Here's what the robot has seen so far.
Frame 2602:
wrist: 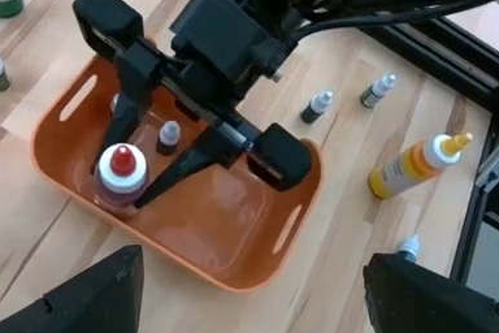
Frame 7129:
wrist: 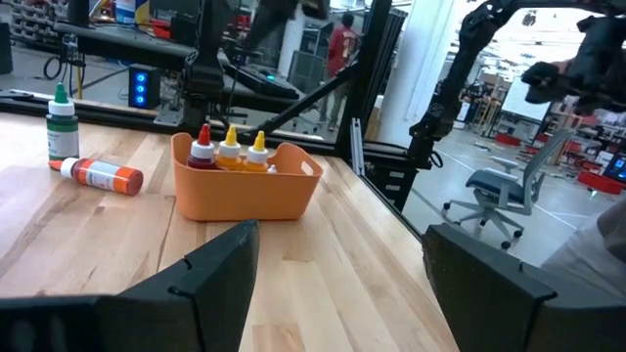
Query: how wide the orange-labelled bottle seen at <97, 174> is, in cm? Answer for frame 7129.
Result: 3.7 cm
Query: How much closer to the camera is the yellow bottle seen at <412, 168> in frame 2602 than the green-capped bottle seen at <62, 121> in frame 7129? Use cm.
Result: 6.1 cm
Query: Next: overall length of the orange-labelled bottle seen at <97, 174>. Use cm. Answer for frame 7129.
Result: 14.2 cm
